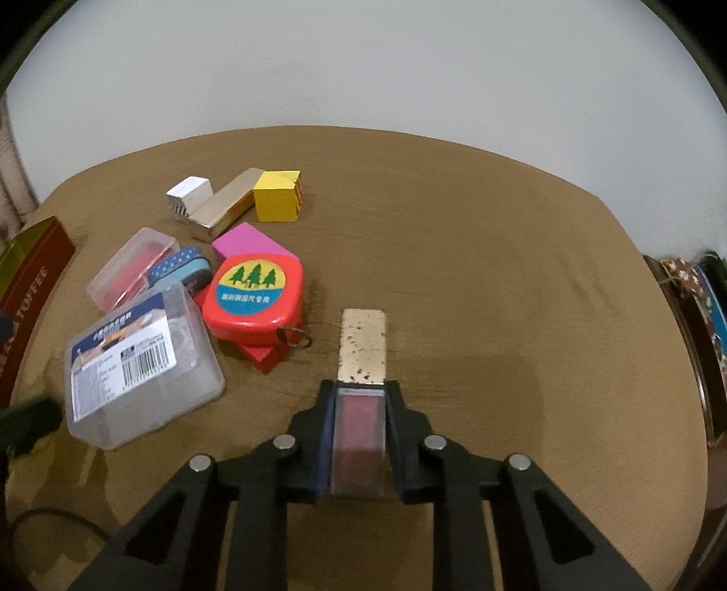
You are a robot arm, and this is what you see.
The camera's distance to pixel (578,416) comes out to 12.1cm.
The brown table @ (500,272) has a depth from the camera of 17.9cm.
The estimated depth of pixel (550,180) from the camera is 30.3cm.
Ranking pixel (373,197) and the gold cap @ (226,203) by depth, the farther comes out as pixel (373,197).
Along the camera's viewing axis, pixel (328,104) is 30.6cm out.
As far as I can tell, pixel (358,119) is 32.6cm from the camera.
Pixel (315,365) appears at a camera distance of 13.6cm.
